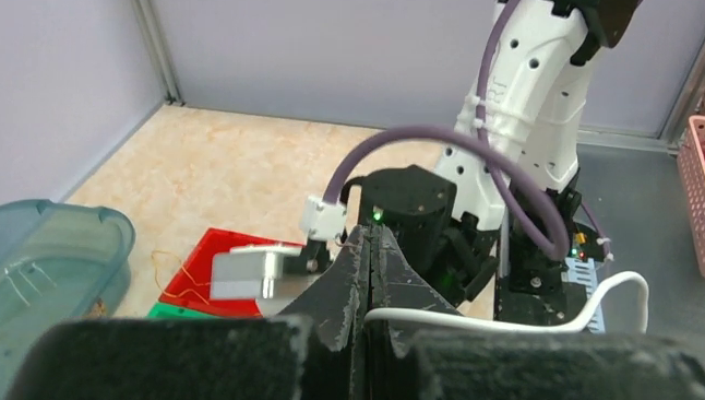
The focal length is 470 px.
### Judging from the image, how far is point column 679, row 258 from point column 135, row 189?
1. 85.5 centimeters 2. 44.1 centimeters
1

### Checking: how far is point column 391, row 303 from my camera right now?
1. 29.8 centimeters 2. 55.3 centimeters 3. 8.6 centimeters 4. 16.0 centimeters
3

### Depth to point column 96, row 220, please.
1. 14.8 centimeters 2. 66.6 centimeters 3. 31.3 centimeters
2

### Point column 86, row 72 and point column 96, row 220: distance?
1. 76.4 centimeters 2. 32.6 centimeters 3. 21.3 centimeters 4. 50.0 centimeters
2

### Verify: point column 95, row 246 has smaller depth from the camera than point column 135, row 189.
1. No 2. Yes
2

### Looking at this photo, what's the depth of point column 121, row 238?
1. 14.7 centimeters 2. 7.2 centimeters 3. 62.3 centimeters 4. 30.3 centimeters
3

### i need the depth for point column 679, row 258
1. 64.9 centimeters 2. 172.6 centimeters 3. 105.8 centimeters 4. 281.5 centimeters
1

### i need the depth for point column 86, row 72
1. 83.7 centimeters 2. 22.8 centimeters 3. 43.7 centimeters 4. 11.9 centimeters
1

